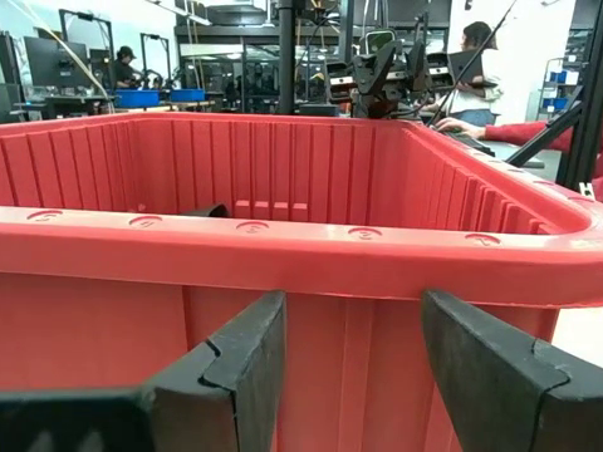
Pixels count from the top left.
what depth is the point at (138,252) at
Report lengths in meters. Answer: 0.121
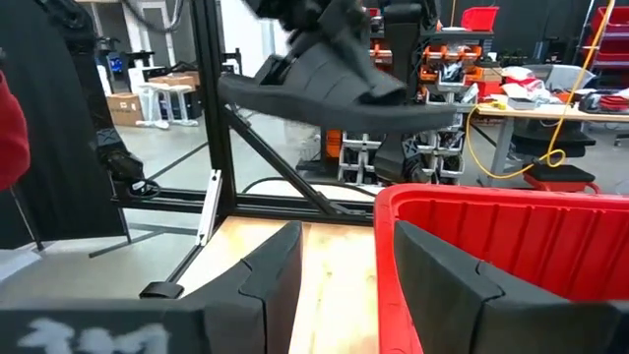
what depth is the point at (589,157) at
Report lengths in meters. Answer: 3.087
